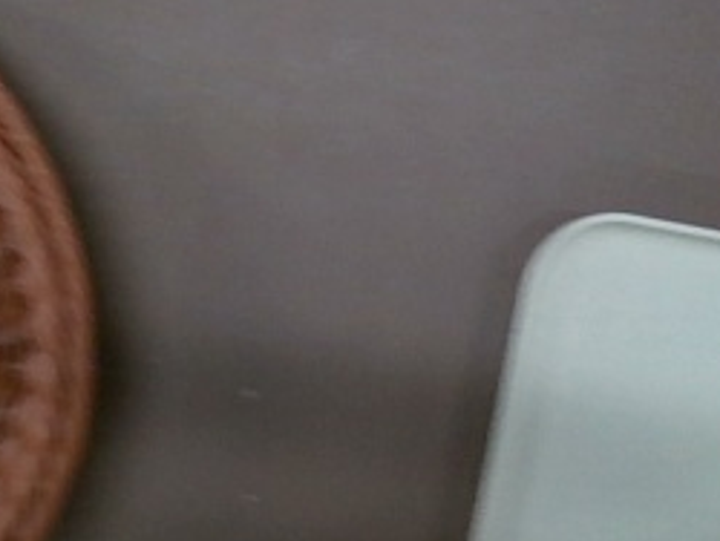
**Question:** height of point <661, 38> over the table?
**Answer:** It's 0.00 m up.

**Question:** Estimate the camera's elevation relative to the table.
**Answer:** The camera is at 0.44 m.

